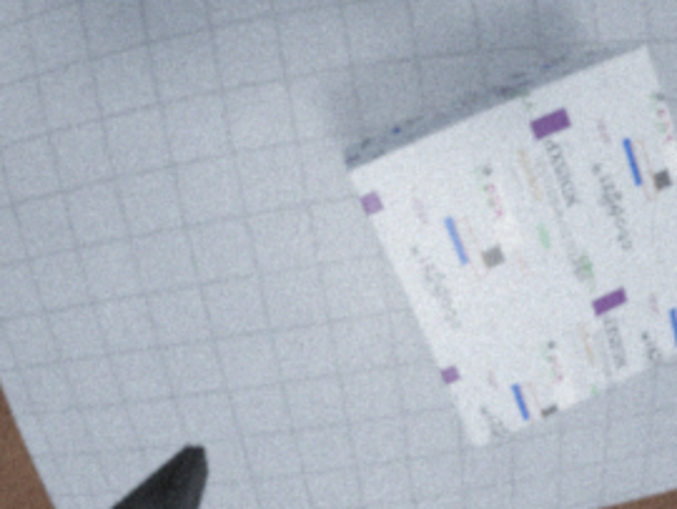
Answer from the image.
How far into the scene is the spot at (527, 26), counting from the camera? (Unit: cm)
26.1 centimetres.

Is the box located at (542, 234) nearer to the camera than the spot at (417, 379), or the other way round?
The box located at (542, 234).

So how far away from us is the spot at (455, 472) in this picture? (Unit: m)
0.326 metres.

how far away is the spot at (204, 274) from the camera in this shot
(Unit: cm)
29.2 centimetres.

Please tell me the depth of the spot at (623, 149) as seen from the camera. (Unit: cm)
20.2 centimetres.

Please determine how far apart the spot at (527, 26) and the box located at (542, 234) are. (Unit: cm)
11.3 centimetres.

